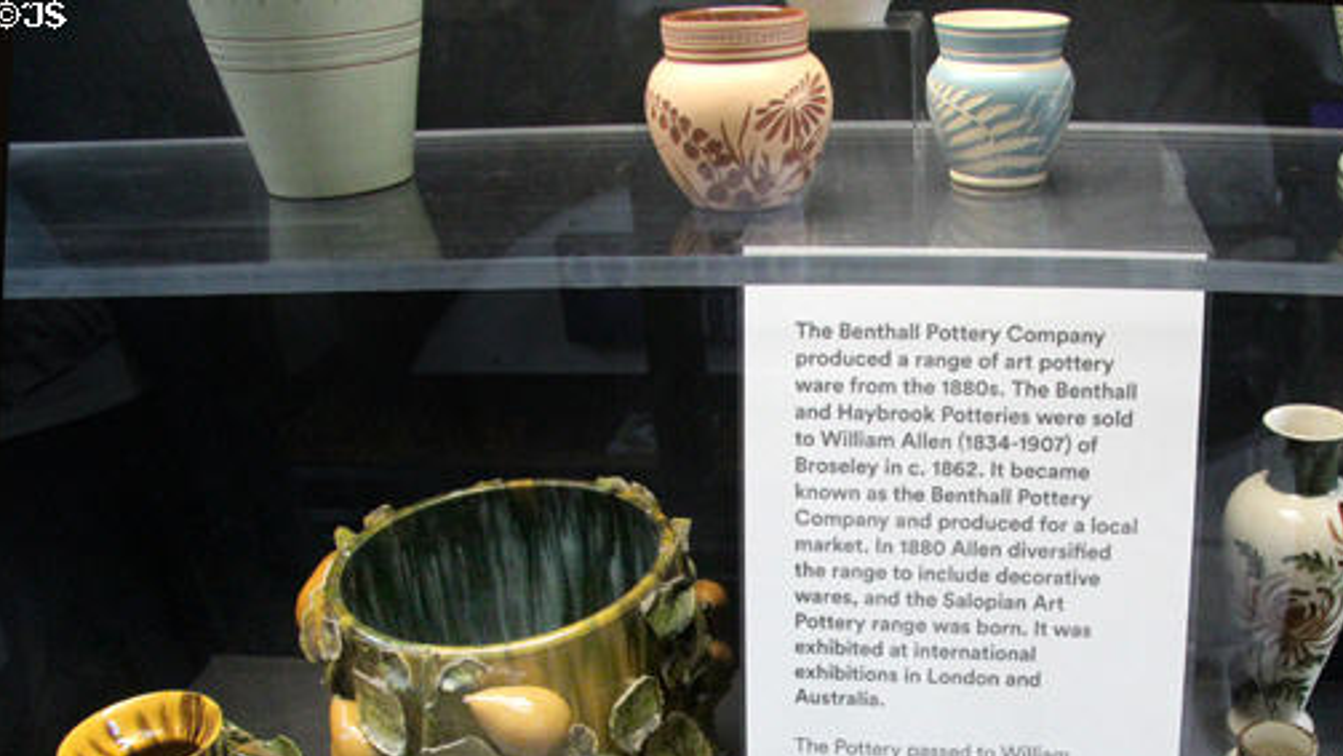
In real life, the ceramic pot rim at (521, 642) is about 21.2 cm long.
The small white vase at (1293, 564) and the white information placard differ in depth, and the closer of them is the white information placard.
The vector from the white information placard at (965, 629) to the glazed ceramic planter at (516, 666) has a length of 29.6 cm.
